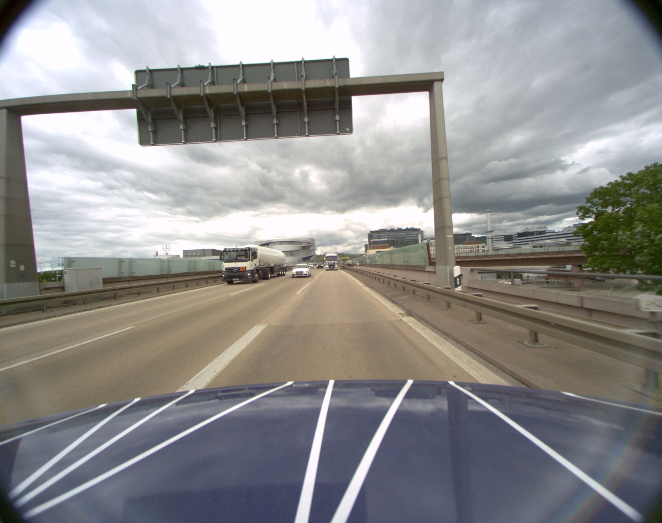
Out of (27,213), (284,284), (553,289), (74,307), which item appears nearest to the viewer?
(27,213)

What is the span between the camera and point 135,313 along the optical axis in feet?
28.5

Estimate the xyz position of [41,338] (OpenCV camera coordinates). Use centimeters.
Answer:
(-730, 187, 584)

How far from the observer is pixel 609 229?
2309 centimetres

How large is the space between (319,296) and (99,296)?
9.29 meters

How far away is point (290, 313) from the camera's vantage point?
7.77 meters

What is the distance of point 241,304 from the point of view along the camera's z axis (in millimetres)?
9717

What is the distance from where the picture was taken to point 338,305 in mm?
8918

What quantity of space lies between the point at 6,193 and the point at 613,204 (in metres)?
46.9

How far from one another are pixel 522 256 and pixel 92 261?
93276mm

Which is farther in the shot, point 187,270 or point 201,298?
point 187,270

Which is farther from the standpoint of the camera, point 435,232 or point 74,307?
point 74,307

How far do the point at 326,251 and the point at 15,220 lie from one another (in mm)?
42482

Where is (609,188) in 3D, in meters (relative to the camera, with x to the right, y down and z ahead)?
(29.27, -7.99, 24.53)

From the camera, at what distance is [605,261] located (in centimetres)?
2236

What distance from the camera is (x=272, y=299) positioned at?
427 inches

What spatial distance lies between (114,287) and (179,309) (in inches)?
228

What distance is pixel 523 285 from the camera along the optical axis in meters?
70.3

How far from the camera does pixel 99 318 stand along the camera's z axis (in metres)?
7.96

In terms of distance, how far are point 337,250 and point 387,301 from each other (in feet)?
140

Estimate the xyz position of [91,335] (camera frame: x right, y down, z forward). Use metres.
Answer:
(-6.21, 1.83, 5.98)

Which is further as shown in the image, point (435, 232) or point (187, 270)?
point (187, 270)

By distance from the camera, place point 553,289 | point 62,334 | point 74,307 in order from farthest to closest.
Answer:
point 553,289 → point 74,307 → point 62,334
